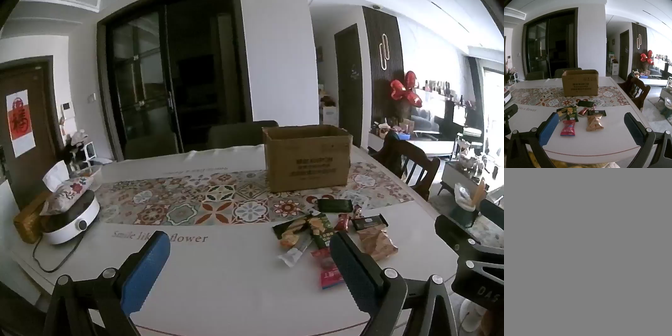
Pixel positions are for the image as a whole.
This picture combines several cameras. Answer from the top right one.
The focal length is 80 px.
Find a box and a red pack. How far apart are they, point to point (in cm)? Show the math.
Box: pixel (580, 82), depth ≈ 49.2 cm
Red pack: pixel (568, 127), depth ≈ 27.1 cm
Difference across the image ≈ 18.9 cm
Depth difference = 49.2 − 27.1 = 22.1 cm
Straight-line distance = √(difference across the image² + depth difference²) = √(18.9² + 22.1²) = 29.1 cm
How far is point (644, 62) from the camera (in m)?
2.242
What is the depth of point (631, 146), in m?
0.202
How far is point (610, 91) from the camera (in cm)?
60.2
